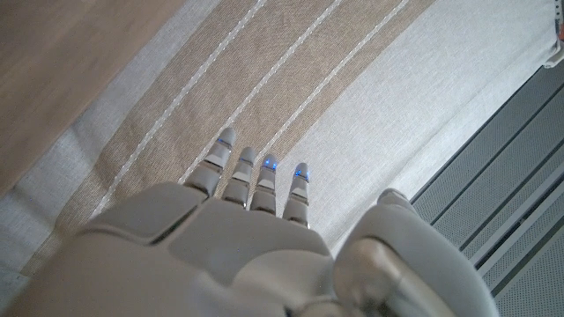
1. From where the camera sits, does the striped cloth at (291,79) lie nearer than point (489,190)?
yes
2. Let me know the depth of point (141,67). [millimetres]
388 mm, roughly.
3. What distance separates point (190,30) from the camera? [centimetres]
It's roughly 39 cm from the lens.
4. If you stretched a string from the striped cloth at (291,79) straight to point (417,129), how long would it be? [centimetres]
They're about 41 cm apart.
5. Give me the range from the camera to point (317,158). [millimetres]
The camera is 532 mm from point (317,158).
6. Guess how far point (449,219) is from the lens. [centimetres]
Approximately 71 cm.
